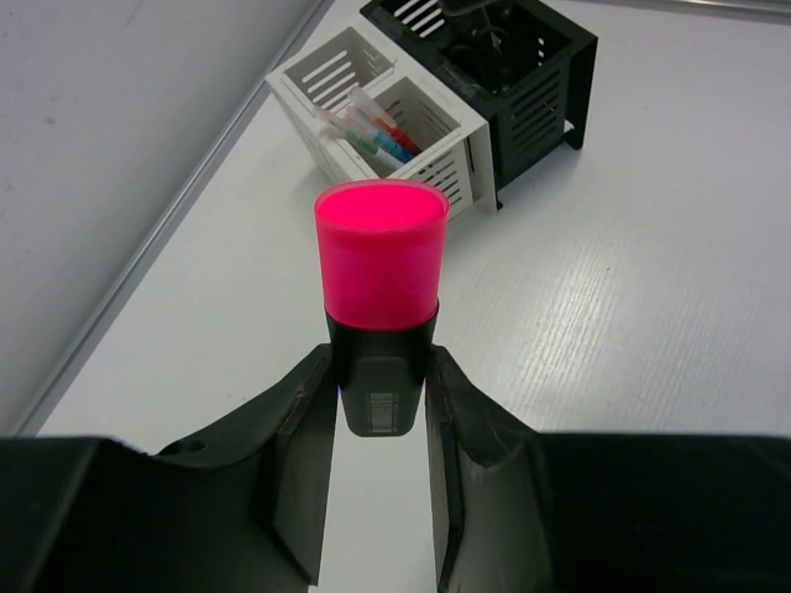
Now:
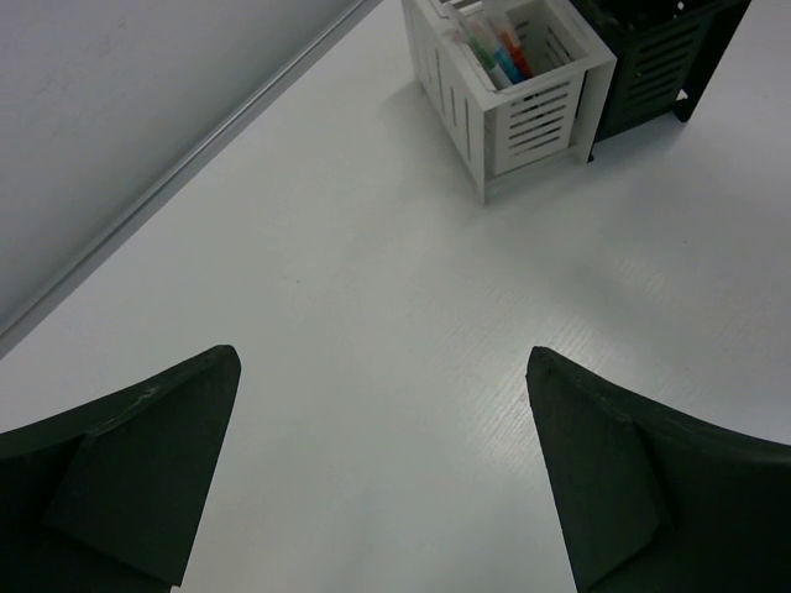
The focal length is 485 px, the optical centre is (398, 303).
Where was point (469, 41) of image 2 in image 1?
[344, 135]
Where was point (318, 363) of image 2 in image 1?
hidden
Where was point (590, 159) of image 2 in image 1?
[499, 207]
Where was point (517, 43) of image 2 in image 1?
[393, 124]
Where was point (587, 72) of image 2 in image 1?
[467, 137]
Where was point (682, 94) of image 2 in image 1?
[569, 125]
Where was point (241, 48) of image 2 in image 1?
[142, 175]
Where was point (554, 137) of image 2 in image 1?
[457, 198]
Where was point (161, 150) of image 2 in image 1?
[85, 293]
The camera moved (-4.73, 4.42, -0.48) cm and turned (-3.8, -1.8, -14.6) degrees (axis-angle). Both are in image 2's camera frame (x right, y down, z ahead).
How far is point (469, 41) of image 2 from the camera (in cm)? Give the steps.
In image 1: (344, 135)
Lens distortion: small
With the camera's turn undone = (344, 135) rotated by (3.8, 1.8, 14.6) degrees = (407, 92)
Parallax in x = 407 - 469 = -62 px
Pixels from centre = 407 - 398 = 9 px
Depth = (focal length * move right - pixels from centre * move ahead) / parallax = (485 * (-4.73) - 9 * (-0.48)) / (-62) = (-2294.05 - (-4.32)) / (-62) = -2289.73 / (-62) = 36.9 cm
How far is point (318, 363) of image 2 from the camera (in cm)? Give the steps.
In image 1: hidden, so can't triangulate
Estimated depth: about 43.6 cm
